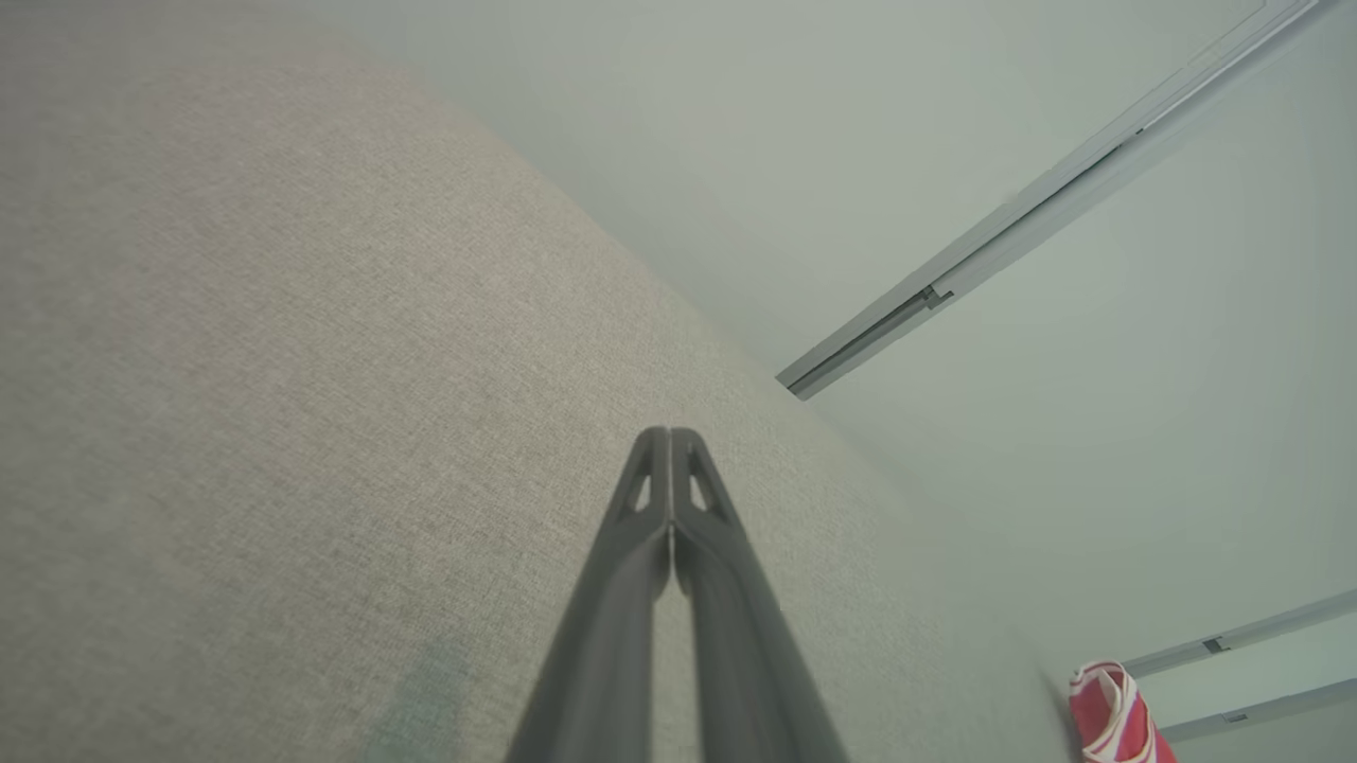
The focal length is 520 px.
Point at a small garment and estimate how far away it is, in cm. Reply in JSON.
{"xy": [1114, 716], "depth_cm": 41.1}
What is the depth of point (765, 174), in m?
0.605
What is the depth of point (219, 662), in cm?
12.0
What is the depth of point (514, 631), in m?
0.170
